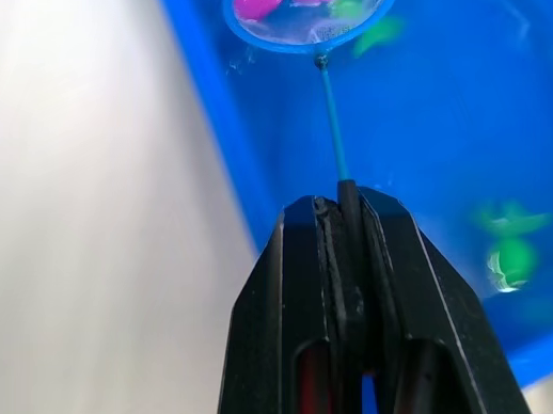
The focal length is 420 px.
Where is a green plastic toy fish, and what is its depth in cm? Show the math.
Location: (514, 257)
Edge pixels: (510, 203), (527, 280)
Size in the image = √((527 − 510)² + (280 − 203)²) = 79 px
Physical size ≈ 3.2 cm
Depth = focal length × physical size / size in the image = 420 × 3.2 / 79 = 17.0 cm
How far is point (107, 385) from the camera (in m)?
0.164
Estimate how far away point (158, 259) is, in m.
0.181
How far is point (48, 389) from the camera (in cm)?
16.3
